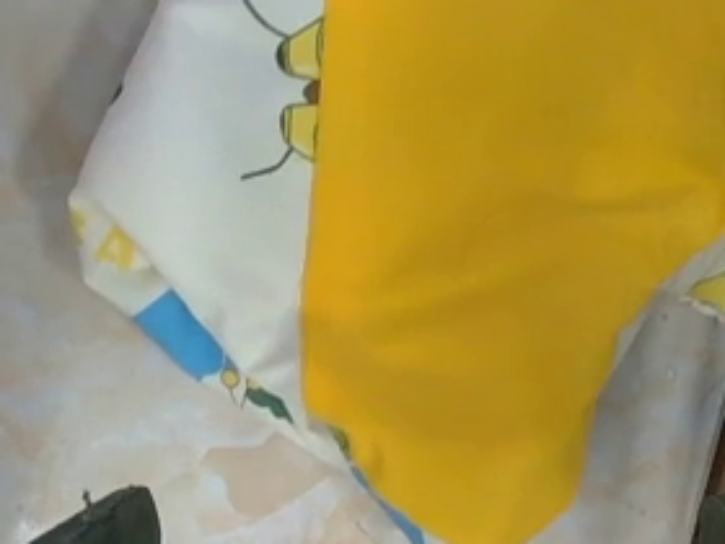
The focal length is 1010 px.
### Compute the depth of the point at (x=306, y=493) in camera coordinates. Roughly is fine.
Around 34 cm.

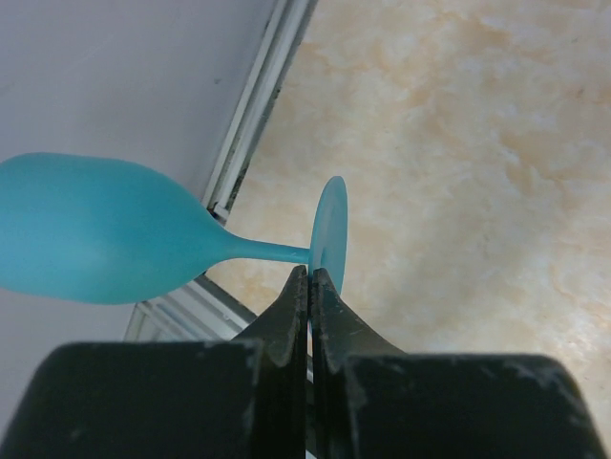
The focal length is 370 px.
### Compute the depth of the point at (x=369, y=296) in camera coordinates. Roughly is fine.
Around 35 cm.

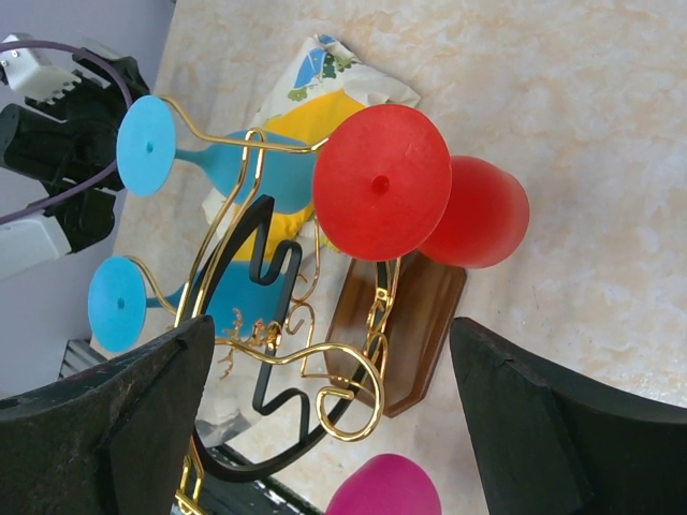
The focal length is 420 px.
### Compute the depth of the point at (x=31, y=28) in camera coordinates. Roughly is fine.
Around 66 cm.

